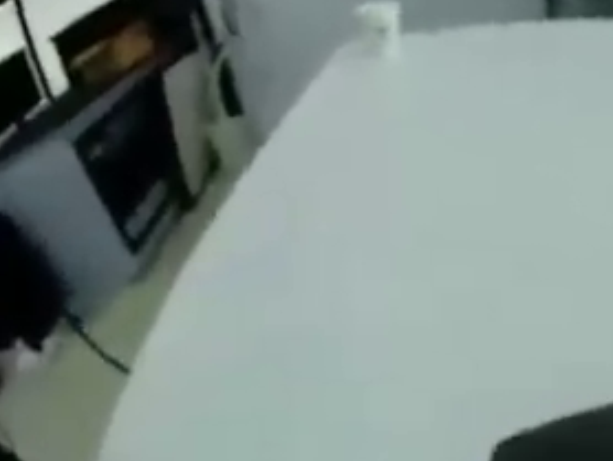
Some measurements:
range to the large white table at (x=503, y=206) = 29.0 cm
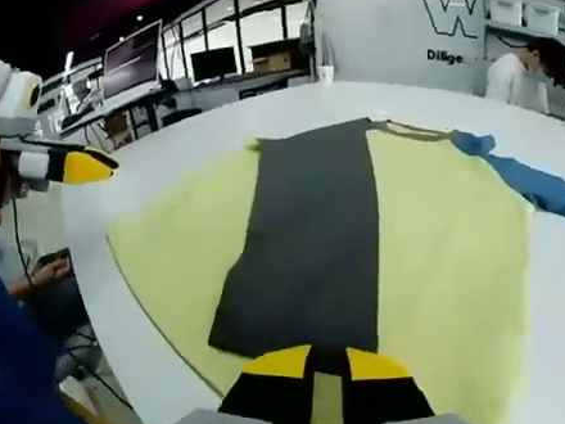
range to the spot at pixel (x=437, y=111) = 54.6 cm
